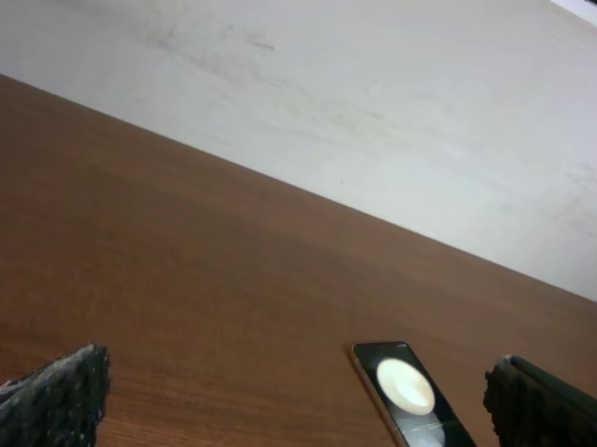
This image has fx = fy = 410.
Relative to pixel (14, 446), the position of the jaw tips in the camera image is higher.
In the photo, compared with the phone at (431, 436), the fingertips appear higher.
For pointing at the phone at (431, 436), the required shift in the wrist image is down.
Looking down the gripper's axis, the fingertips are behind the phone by 14.8 cm.
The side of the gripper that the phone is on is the right.
